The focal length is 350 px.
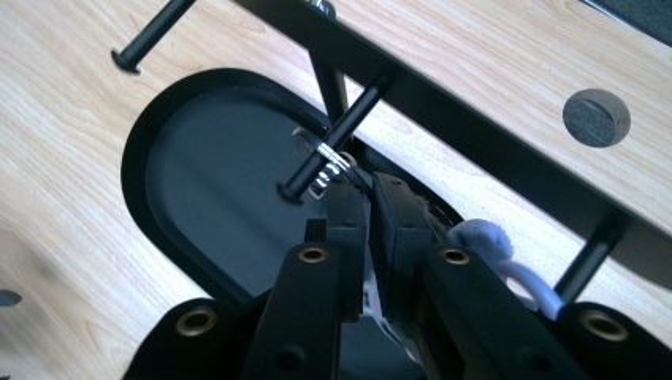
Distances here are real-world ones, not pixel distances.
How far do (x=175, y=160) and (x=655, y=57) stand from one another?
1.307ft

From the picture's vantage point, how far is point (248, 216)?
0.907 ft

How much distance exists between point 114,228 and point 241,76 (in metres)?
0.17

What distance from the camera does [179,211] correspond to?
0.28 meters

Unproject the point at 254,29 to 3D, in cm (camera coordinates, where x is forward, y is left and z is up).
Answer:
(31.3, 7.4, 14.6)

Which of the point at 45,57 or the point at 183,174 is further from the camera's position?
the point at 45,57

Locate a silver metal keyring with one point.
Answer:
(330, 168)

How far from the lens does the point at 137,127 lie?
27.1 centimetres

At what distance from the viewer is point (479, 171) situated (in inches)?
10.48

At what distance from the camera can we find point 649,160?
26.1cm

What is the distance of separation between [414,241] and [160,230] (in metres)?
0.26

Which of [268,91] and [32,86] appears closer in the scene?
[268,91]

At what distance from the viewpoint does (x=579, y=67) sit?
276 millimetres

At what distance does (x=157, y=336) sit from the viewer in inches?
2.12

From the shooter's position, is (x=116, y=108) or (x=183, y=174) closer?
(x=183, y=174)

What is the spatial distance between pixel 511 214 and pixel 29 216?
40.0 centimetres

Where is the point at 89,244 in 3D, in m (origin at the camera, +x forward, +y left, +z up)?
(0.287, 0.206, -0.046)

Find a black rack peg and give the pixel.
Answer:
(330, 146)

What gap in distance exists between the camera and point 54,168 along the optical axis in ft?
0.99
